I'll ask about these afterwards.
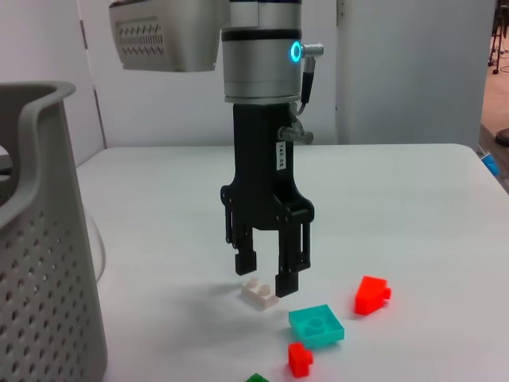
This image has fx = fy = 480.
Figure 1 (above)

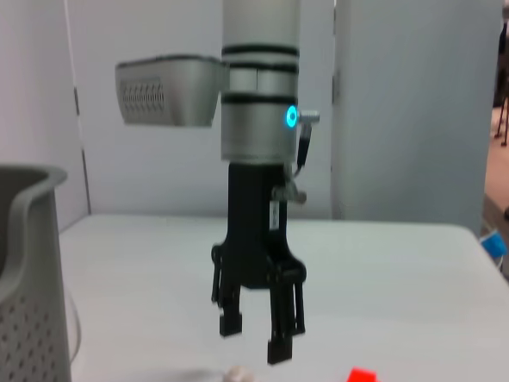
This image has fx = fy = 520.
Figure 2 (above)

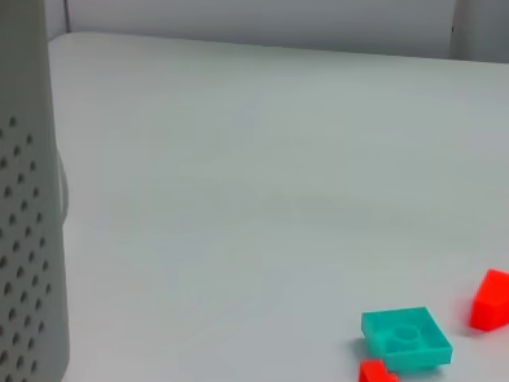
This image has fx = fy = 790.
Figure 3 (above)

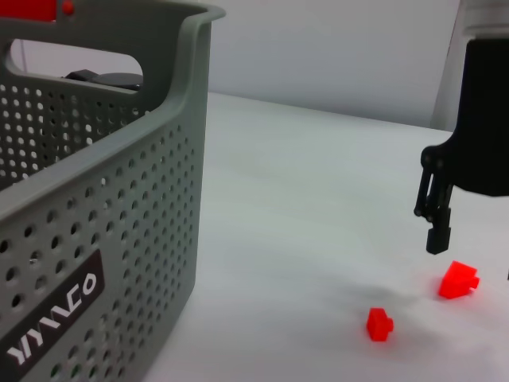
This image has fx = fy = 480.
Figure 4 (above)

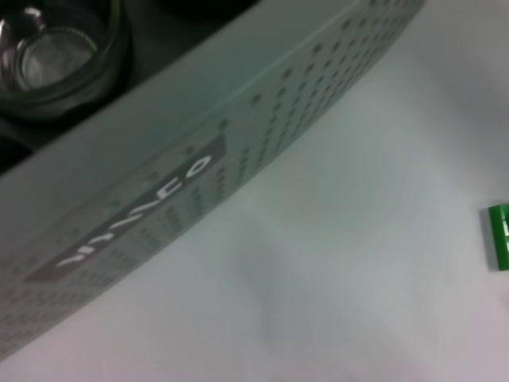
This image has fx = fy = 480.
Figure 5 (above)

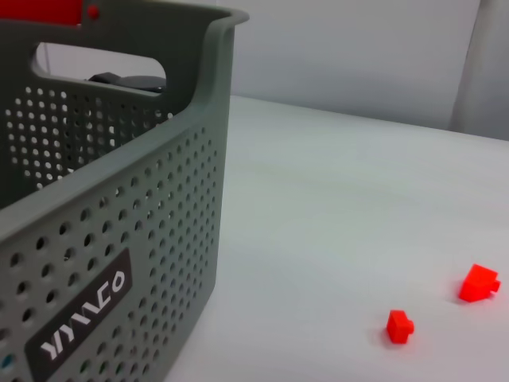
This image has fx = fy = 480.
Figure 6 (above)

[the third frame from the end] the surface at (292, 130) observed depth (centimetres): 68.9
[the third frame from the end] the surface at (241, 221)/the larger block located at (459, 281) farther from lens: surface at (241, 221)
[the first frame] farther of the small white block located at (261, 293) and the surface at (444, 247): surface at (444, 247)
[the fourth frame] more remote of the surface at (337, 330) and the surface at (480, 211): surface at (480, 211)
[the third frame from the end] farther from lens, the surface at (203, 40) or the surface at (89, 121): surface at (89, 121)
